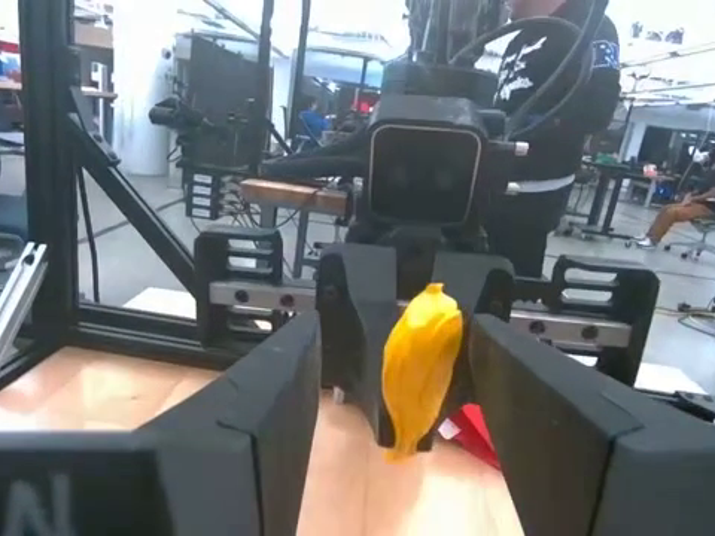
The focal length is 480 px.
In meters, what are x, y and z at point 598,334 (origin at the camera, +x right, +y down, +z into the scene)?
(0.099, 0.027, 0.201)

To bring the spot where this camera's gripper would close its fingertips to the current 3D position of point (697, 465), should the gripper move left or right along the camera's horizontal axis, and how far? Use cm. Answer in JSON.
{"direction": "right", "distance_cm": 2.5}

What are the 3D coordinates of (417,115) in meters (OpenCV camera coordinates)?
(0.024, -0.062, 0.197)

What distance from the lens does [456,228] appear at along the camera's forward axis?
215mm

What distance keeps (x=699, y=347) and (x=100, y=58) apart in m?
5.20

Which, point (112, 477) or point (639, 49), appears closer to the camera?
point (112, 477)

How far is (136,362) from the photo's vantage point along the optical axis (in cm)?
49.1

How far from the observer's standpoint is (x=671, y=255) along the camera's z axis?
4.57 metres

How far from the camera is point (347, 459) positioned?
398 mm

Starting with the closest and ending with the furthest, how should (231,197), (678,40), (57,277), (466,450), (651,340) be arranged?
1. (466,450)
2. (57,277)
3. (231,197)
4. (651,340)
5. (678,40)

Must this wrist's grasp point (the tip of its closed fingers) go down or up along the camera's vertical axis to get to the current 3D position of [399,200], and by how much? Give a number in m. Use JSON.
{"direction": "up", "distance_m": 0.048}

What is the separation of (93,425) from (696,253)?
525.3cm

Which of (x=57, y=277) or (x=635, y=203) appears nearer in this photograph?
(x=57, y=277)

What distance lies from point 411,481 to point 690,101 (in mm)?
5110

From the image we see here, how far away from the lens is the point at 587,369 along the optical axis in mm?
79

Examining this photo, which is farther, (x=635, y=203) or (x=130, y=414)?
(x=635, y=203)

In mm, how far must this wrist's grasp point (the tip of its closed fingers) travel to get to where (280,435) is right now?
41

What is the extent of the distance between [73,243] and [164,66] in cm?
446.5

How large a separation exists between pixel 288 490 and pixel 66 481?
0.180 ft

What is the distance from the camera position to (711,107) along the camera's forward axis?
421.5 cm

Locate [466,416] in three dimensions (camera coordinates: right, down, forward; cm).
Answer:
(9.8, 13.3, 43.7)

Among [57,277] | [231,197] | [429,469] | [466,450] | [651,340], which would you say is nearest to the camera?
[429,469]

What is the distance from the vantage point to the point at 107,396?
0.43 metres

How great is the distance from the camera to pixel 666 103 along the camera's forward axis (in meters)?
4.36

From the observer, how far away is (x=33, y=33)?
0.41 metres

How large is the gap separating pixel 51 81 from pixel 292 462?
1.572ft

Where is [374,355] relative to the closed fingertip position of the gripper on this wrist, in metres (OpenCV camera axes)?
(-0.002, 0.010, 0.048)
